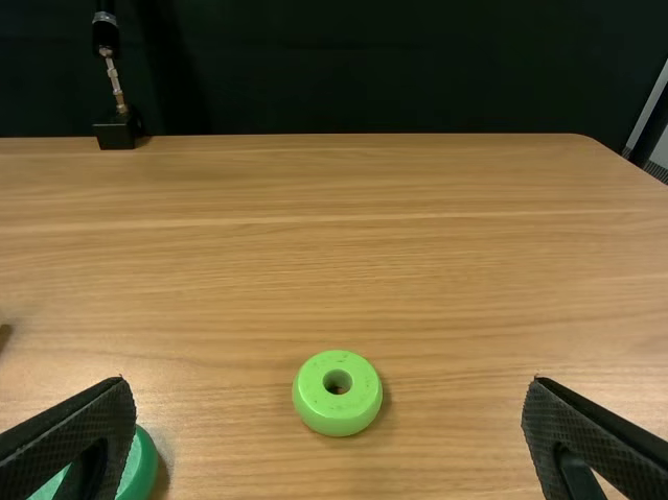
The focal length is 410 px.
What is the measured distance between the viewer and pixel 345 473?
217 mm

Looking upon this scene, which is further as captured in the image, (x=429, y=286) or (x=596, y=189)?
(x=596, y=189)

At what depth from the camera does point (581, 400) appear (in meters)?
0.078

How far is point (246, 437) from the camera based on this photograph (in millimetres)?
231

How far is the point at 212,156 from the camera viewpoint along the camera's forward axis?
53.2 centimetres

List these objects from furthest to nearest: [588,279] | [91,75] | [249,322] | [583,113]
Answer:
[583,113] → [91,75] → [588,279] → [249,322]

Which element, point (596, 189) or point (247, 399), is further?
point (596, 189)

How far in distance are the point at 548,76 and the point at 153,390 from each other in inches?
30.79

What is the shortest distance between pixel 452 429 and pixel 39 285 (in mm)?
332

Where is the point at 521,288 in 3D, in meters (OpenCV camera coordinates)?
(0.158, 0.033, 0.343)

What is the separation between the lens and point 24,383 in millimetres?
252

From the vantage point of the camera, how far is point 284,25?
634 millimetres

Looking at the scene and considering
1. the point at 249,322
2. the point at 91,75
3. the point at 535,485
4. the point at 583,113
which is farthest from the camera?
the point at 583,113

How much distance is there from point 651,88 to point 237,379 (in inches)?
34.97

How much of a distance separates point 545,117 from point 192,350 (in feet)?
2.477

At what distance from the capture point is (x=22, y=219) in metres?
0.401

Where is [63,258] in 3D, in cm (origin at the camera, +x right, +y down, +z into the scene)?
(-24.1, 0.7, 35.4)

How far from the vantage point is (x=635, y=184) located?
509 mm

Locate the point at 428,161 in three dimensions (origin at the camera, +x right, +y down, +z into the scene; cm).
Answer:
(12.5, -11.8, 54.1)

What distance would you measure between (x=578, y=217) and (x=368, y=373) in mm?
330

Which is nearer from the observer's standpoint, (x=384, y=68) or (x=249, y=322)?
(x=249, y=322)

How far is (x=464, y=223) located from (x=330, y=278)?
16.5cm

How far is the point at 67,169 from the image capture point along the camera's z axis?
491 millimetres
